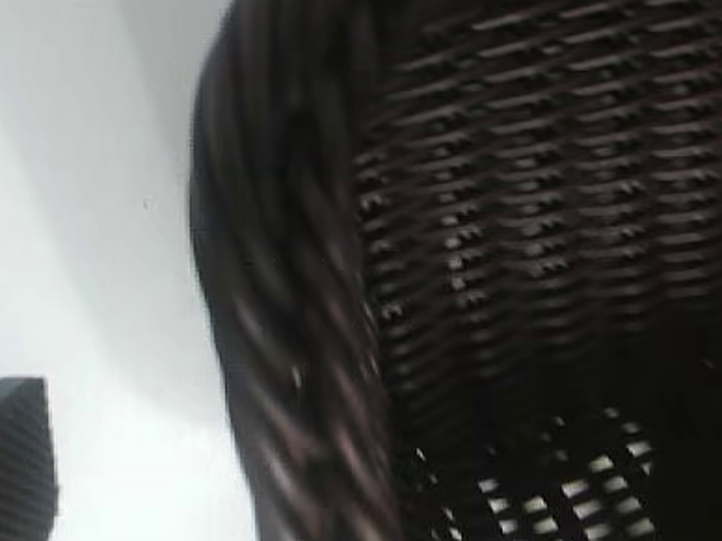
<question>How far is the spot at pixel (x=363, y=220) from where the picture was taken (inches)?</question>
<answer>8.5</answer>
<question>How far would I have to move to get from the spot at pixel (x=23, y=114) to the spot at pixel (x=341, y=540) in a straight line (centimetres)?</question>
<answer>11.8</answer>
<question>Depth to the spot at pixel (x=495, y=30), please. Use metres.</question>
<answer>0.208</answer>
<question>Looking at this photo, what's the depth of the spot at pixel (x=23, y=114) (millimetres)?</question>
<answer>193</answer>
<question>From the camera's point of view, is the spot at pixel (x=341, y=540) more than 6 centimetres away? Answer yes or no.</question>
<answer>yes</answer>
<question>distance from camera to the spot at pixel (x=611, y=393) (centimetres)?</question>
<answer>26.0</answer>
